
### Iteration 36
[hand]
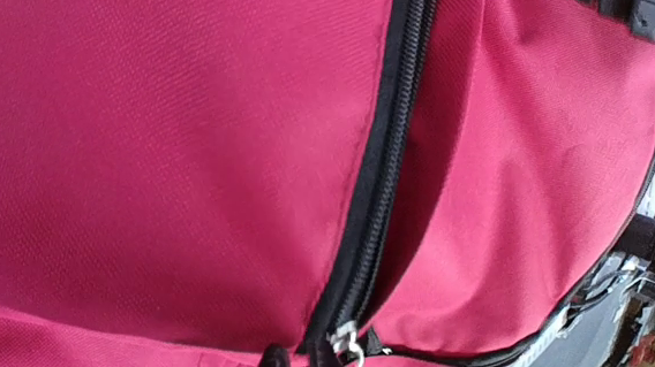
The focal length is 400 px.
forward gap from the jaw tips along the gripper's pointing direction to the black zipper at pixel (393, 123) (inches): 2.1

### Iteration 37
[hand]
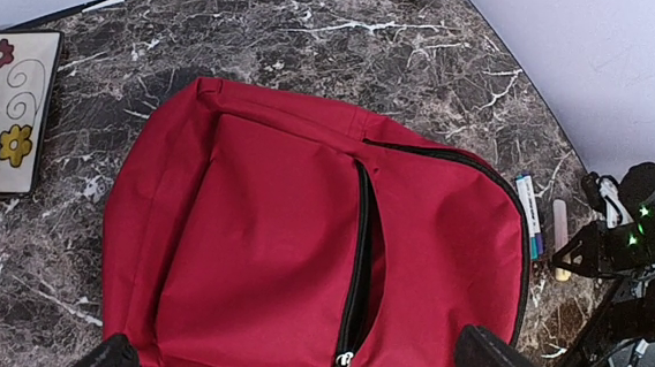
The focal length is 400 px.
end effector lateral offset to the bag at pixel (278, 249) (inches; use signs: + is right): -0.6

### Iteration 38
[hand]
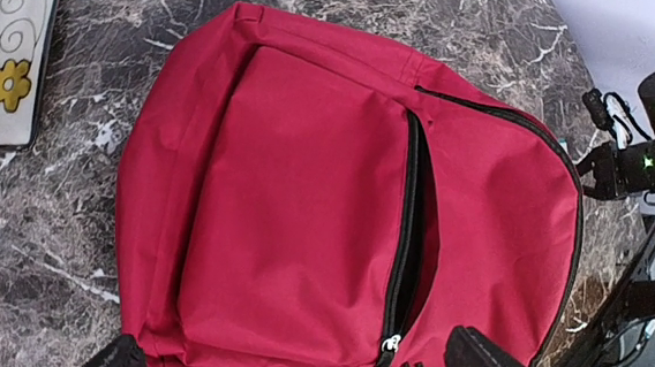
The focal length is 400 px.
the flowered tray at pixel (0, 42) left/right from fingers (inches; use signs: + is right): -10.4
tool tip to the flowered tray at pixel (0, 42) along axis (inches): 9.1
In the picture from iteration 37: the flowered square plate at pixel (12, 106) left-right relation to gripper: left
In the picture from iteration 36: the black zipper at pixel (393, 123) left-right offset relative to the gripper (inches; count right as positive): 1.2
